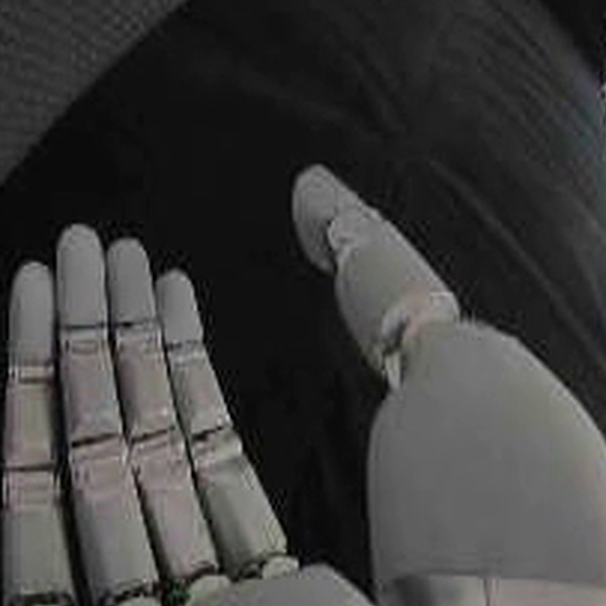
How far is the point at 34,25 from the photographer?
18.4 cm

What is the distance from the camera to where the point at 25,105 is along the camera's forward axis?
216 mm

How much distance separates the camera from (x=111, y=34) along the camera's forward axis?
274 millimetres

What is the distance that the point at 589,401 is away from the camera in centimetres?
97.5

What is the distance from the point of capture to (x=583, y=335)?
3.572ft
